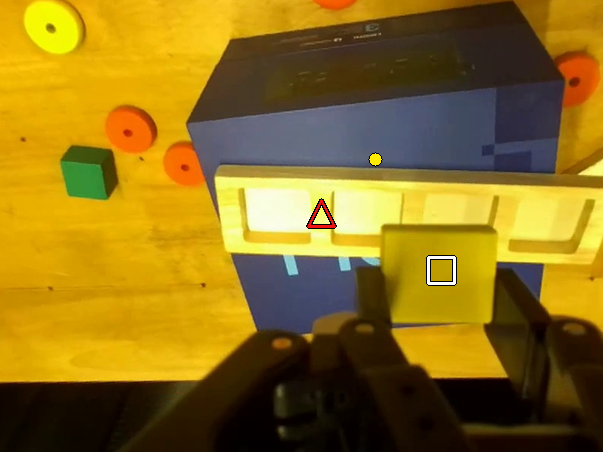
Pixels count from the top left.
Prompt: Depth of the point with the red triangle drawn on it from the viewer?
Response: 31.0 cm

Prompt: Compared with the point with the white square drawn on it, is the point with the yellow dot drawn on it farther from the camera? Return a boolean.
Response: True

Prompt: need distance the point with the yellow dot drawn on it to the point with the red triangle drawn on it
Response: 4.2 cm

